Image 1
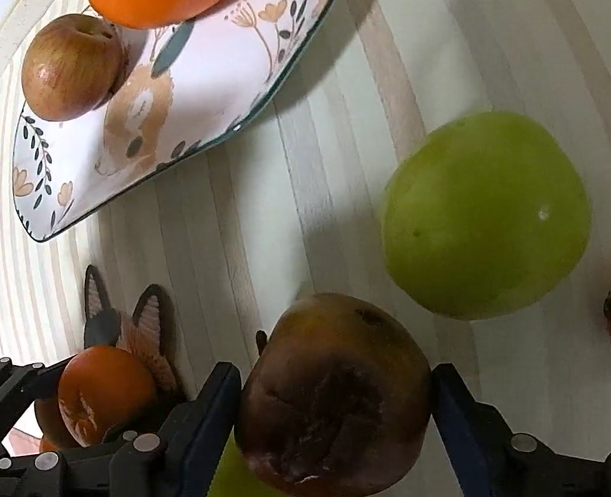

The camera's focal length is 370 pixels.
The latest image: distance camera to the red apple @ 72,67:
15 centimeters
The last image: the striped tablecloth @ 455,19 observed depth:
12 centimeters
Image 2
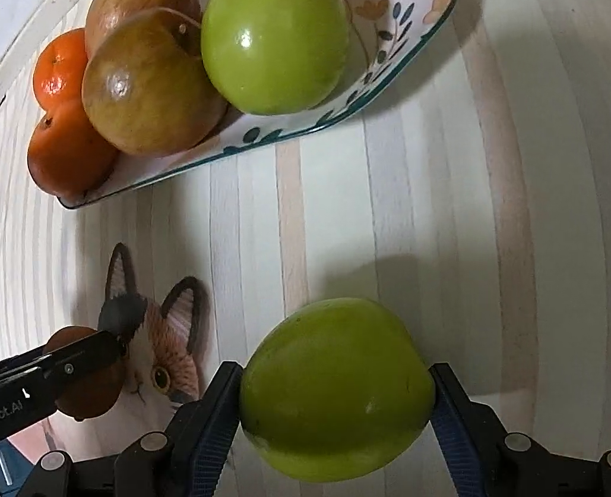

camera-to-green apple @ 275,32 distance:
10 centimeters
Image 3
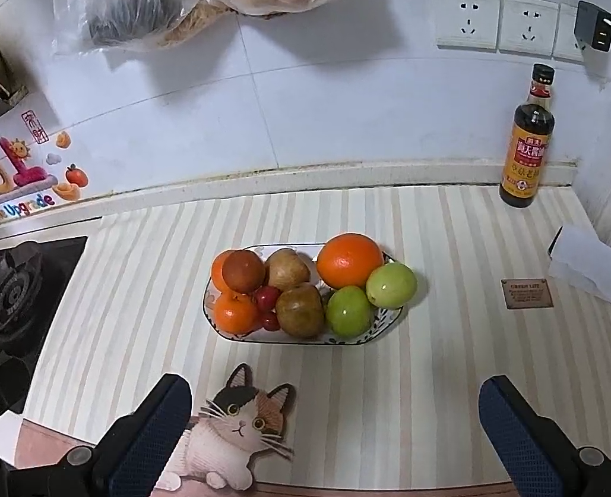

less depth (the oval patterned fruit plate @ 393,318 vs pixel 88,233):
The oval patterned fruit plate @ 393,318
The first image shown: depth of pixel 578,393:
10 centimeters
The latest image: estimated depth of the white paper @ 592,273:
42 centimeters
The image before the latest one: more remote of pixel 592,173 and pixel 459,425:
Pixel 592,173
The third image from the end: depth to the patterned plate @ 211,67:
16 centimeters
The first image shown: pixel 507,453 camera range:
6 centimeters
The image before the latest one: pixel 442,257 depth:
12 centimeters
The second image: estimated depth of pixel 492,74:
12 centimeters
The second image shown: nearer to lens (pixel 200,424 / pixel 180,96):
Pixel 200,424
